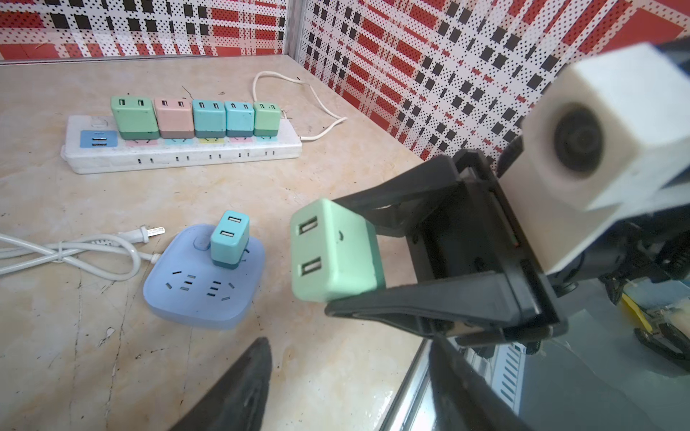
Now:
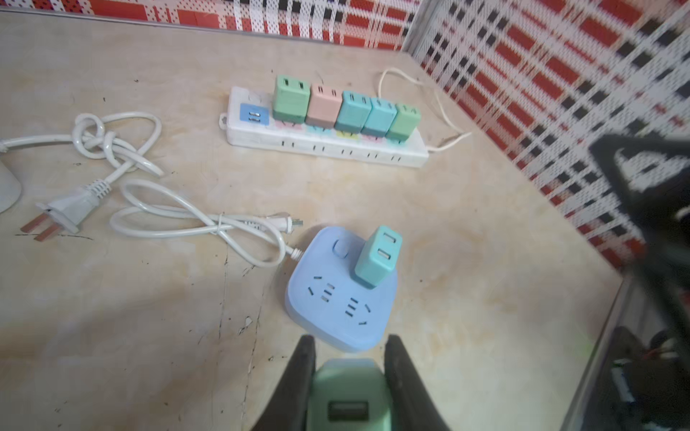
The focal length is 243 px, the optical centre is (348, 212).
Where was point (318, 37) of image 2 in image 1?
[187, 52]
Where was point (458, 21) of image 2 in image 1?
[323, 19]
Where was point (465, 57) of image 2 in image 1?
[337, 51]
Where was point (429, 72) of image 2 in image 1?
[313, 69]
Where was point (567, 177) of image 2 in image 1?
[436, 138]
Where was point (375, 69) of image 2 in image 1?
[251, 74]
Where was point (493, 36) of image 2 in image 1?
[353, 29]
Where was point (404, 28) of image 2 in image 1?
[279, 32]
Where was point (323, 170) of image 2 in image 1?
[194, 178]
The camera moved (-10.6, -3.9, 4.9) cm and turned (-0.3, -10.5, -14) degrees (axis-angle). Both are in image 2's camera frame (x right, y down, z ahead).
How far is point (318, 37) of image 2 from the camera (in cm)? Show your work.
Match in image 1: (187, 52)
Lens distortion: small, but non-square pixels can throw off triangulation
Estimated depth ≈ 59.3 cm
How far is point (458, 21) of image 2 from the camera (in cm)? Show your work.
Match in image 1: (323, 19)
Lens distortion: small, but non-square pixels can throw off triangulation
Estimated depth ≈ 64.4 cm
